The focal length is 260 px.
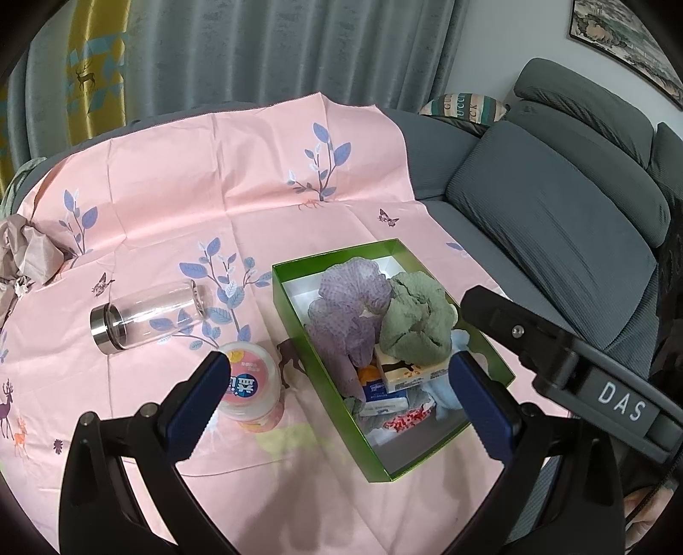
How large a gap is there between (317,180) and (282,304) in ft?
1.10

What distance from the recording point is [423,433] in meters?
0.25

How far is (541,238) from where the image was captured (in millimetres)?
496

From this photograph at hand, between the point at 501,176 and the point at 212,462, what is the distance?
0.83 metres

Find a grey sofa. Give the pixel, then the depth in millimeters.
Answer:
[555,213], 478 millimeters

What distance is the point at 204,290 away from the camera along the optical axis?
0.35 meters

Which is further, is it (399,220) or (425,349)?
(399,220)

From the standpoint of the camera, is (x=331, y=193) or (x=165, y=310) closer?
(x=165, y=310)

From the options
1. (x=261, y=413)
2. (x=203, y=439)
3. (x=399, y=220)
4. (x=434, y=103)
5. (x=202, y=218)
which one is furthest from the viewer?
(x=434, y=103)

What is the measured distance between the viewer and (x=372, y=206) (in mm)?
583

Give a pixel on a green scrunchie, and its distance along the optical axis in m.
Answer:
(416,320), 0.241 m

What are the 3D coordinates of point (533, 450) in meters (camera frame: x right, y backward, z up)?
(0.053, -0.046, -0.047)

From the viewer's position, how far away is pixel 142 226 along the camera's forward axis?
41.6 cm

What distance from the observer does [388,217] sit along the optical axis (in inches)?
22.28

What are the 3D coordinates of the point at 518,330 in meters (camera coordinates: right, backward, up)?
(0.066, -0.080, -0.019)

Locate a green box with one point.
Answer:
(287, 294)

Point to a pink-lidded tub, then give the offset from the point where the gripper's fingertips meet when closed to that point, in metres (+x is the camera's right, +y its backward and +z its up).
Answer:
[252,386], offset (-0.066, -0.044, -0.044)

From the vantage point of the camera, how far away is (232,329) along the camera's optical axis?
1.034 ft

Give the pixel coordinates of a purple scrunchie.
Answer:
(348, 299)

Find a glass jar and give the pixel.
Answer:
(149, 318)

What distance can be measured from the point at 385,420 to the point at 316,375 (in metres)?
0.08

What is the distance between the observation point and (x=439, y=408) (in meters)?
0.25

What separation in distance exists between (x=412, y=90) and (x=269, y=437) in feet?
4.49
